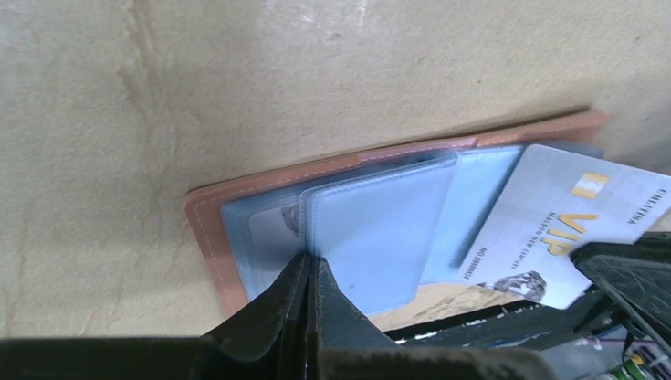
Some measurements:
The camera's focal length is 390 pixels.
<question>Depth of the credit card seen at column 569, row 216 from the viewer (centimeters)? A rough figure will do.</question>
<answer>About 16 cm from the camera.</answer>
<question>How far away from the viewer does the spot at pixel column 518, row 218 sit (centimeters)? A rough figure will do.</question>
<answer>I'd say 17 cm.</answer>
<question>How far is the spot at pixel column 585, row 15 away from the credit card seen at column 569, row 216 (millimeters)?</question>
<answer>Straight line: 75 mm.</answer>
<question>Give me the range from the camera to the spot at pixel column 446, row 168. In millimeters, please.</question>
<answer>Depth: 139 mm.</answer>
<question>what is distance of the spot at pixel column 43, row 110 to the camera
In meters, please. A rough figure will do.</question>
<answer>Maybe 0.09 m.</answer>
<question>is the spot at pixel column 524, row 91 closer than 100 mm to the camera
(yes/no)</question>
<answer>No</answer>
